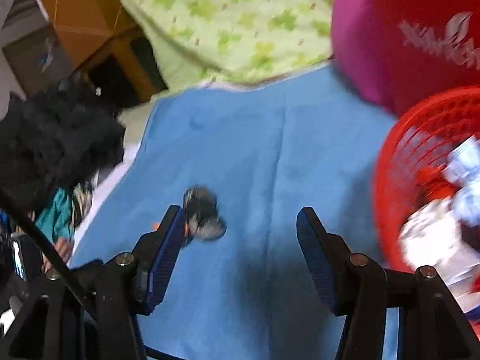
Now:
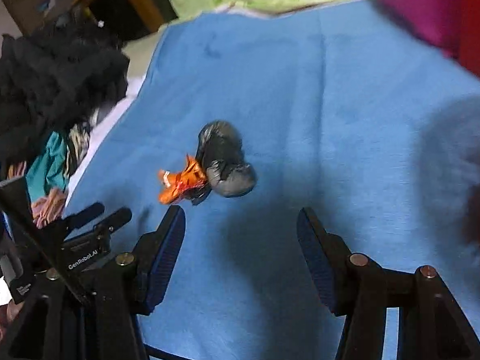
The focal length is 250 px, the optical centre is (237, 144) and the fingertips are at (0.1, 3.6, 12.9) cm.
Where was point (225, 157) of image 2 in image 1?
[203, 213]
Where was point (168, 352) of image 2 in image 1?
[167, 353]
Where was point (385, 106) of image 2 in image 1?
[327, 166]
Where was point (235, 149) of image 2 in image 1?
[211, 207]
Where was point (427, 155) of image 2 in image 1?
[355, 206]
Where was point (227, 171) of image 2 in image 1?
[203, 221]
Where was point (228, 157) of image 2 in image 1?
[205, 213]
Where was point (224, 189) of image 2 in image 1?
[202, 234]
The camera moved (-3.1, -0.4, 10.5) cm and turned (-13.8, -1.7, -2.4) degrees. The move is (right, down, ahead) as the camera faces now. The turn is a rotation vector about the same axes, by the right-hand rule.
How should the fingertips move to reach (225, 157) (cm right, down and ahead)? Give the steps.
In image 1: (203, 213)
Lens distortion: too large to triangulate
Estimated depth ≈ 27.6 cm
Right of the camera = (x - centre x) · depth / focal length = (225 - 237) · 27.6 / 250 = -1.3 cm
Down from the camera = (y - centre y) · depth / focal length = (157 - 144) · 27.6 / 250 = 1.4 cm
From the fingertips = (right, down, depth) - fingertips = (-1.3, 1.4, 27.6) - (0.1, 3.6, 12.9) = (-1.4, -2.2, 14.7) cm
Is that point where the fingertips would close? no
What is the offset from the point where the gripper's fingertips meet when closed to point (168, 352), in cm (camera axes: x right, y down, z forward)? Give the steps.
In image 1: (167, 353)
Lens distortion: too large to triangulate
Estimated depth ≈ 17.9 cm
Right of the camera ≈ -7.0 cm
Down from the camera ≈ 21.0 cm
From the fingertips = (right, down, depth) - fingertips = (-7.0, 21.0, 17.9) - (0.1, 3.6, 12.9) = (-7.1, 17.4, 5.0) cm
Is that point where the fingertips would close? no
